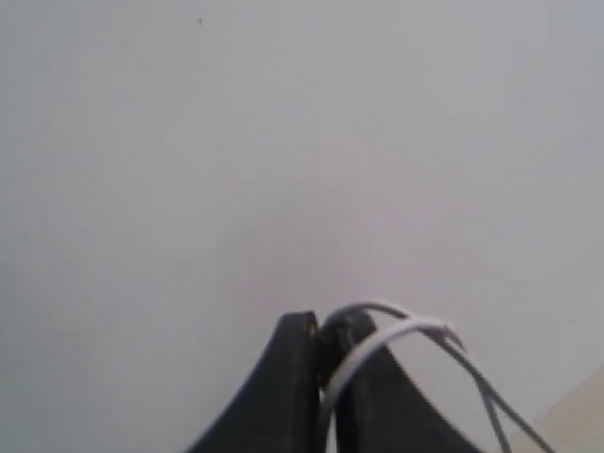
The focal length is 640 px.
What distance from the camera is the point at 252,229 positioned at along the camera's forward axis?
50.8 centimetres

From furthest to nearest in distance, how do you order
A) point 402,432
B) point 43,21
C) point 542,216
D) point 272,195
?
point 542,216 → point 272,195 → point 43,21 → point 402,432

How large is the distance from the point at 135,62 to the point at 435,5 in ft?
0.818

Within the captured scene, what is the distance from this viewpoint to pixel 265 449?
0.246 feet

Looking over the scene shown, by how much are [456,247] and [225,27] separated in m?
0.294

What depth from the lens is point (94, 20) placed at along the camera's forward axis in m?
0.418

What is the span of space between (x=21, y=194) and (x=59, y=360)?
0.415 ft

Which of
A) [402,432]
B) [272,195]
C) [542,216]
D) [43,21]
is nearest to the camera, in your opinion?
[402,432]

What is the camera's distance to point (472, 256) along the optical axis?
1.990ft

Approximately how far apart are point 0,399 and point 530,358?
49.6 cm

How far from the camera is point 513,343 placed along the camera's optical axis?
0.658 meters

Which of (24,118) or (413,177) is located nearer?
(24,118)

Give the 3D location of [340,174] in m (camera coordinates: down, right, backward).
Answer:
(-0.043, 0.032, -0.526)

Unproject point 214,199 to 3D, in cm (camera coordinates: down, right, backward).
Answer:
(-2.1, -6.6, -48.8)

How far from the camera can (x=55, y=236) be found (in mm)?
450

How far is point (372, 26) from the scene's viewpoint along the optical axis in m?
0.499

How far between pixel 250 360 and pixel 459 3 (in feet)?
1.135

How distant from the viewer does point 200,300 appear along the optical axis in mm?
507

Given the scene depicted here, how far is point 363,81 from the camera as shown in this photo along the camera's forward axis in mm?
511

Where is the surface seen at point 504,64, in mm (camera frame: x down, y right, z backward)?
(-145, 182, -563)

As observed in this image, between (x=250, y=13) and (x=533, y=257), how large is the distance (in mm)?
374

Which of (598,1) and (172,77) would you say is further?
(598,1)

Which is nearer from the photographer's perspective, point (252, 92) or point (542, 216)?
point (252, 92)
